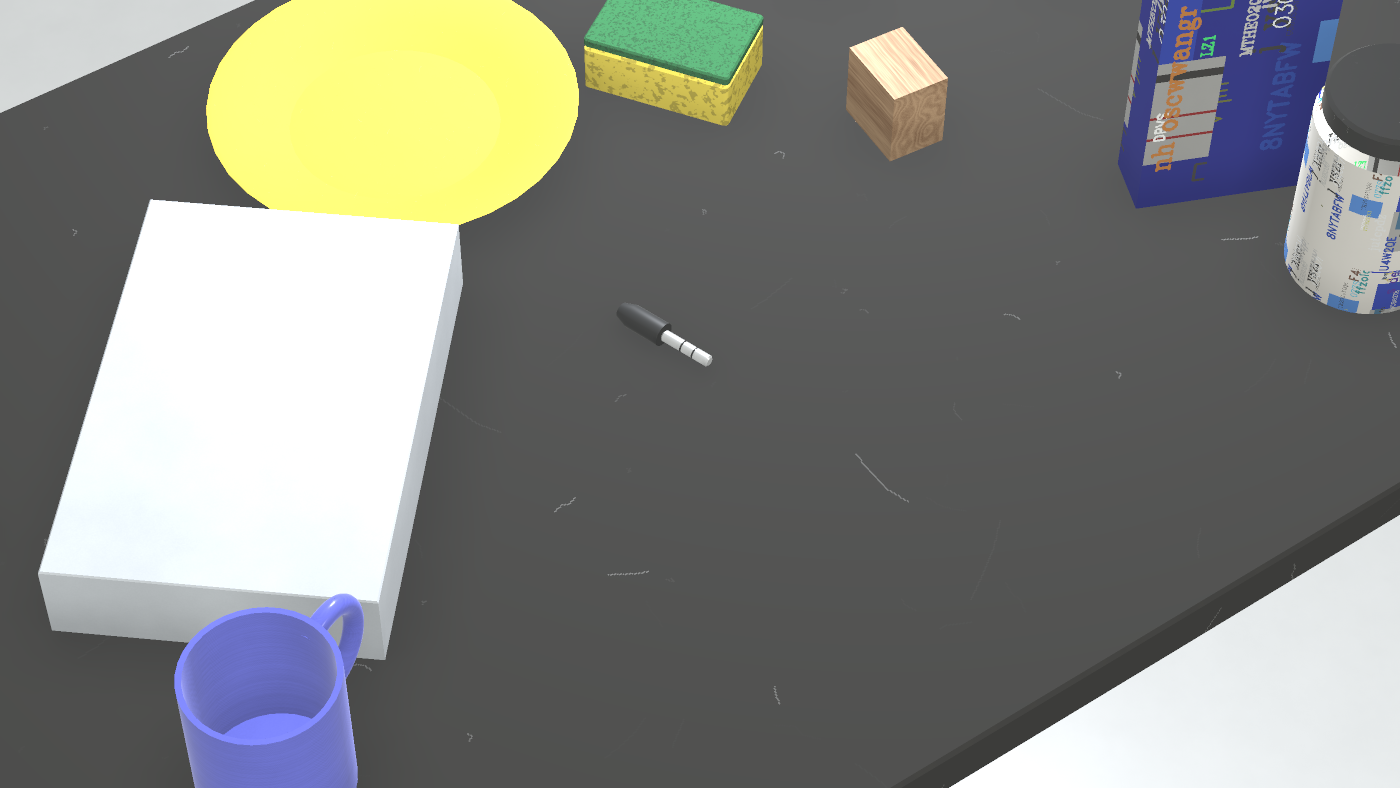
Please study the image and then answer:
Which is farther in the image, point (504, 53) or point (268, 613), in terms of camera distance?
point (504, 53)

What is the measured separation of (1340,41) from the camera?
5.951ft

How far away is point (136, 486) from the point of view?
153.9cm

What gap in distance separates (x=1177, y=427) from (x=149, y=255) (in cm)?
53.2

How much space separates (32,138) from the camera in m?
1.757

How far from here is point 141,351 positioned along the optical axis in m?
1.595

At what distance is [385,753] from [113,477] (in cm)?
19.2

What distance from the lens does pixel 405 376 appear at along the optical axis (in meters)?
1.586

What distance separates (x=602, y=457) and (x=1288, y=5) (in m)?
0.418

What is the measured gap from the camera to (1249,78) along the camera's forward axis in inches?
65.63

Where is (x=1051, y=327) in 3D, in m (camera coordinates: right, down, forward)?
(0.184, -0.035, 1.672)

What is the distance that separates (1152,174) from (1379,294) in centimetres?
13.8

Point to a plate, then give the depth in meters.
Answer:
[393, 107], 1.769 meters

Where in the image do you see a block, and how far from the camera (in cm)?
(896,93), 171.7 cm

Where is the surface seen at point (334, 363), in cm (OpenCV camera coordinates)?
(-18.2, -1.5, 159.1)

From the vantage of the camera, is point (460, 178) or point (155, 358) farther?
point (460, 178)

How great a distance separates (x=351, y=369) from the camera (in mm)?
1588

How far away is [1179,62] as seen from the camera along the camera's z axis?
1.647m

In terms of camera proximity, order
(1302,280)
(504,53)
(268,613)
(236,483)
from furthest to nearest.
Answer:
(504,53)
(1302,280)
(236,483)
(268,613)
